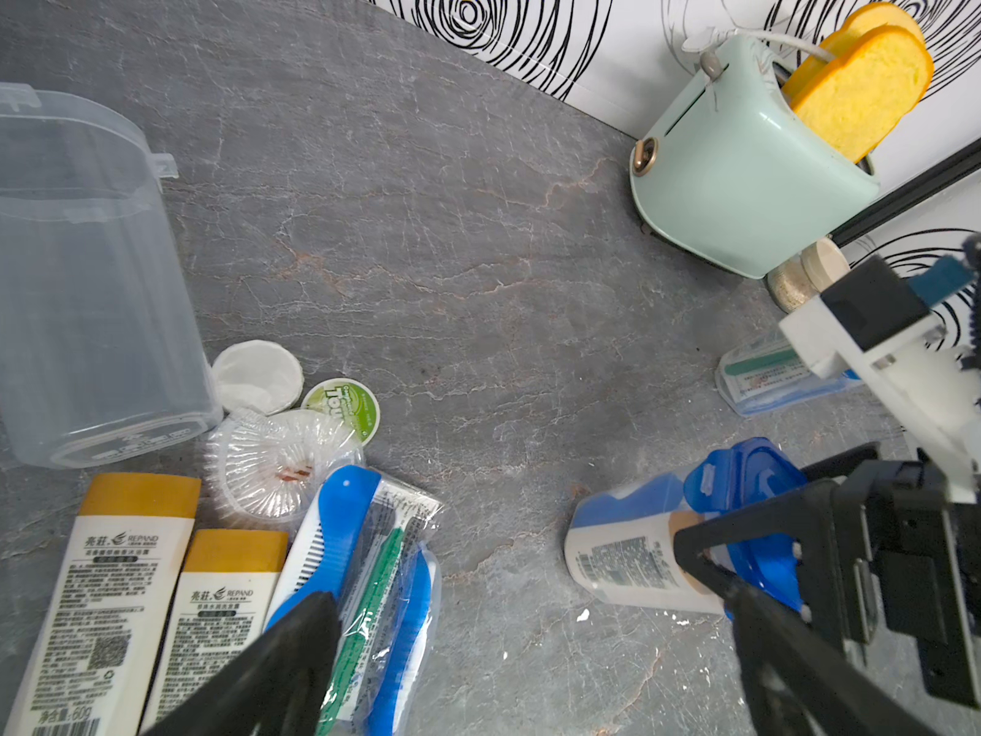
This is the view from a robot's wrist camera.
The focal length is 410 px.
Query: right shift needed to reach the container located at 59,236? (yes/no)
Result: no
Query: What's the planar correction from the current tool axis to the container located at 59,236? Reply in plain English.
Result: The sideways and vertical offset from the gripper's axis to the container located at 59,236 is 218 mm to the left and 55 mm up.
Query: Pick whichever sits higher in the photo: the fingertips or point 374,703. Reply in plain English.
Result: In the photo, the fingertips appear higher than point 374,703.
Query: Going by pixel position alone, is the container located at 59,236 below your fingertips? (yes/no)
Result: No.
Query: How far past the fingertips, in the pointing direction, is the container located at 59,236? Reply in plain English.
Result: Depth-wise, along the approach, the container located at 59,236 lies in front of the fingers by 134 mm.
